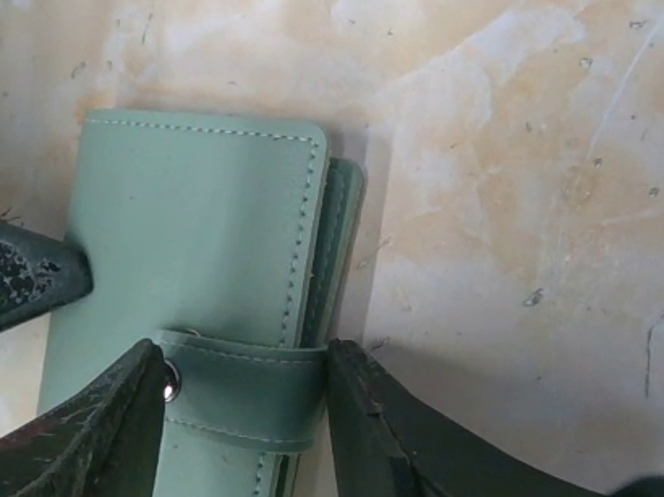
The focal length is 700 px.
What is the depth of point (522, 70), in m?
0.134
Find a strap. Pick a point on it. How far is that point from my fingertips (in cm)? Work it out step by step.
Where the fingertips would meet: pixel (249, 354), depth ≈ 14.9 cm
Strap: pixel (250, 399), depth ≈ 14.8 cm
Forward = object depth - fingertip depth = 14.8 - 14.9 = -0.1 cm
Right of the fingertips ≈ 0.0 cm
Down from the fingertips ≈ 0.9 cm
Straight-line distance = √(forward² + right² + down²) = √((-0.1)² + 0.0² + 0.9²) = 0.9 cm
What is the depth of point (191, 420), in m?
0.155
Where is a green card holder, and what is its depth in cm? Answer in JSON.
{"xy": [212, 220], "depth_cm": 15.7}
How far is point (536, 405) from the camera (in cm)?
13.1
